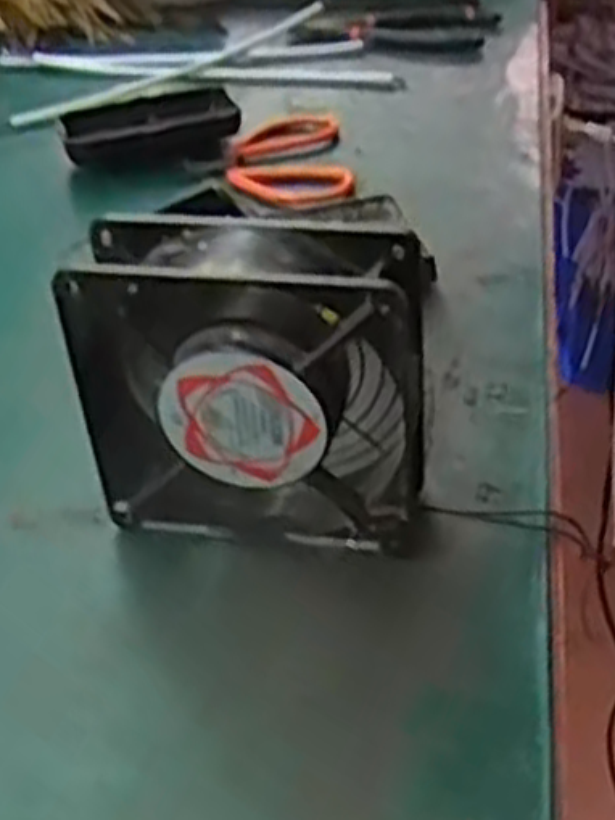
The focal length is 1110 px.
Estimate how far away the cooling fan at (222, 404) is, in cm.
40.5
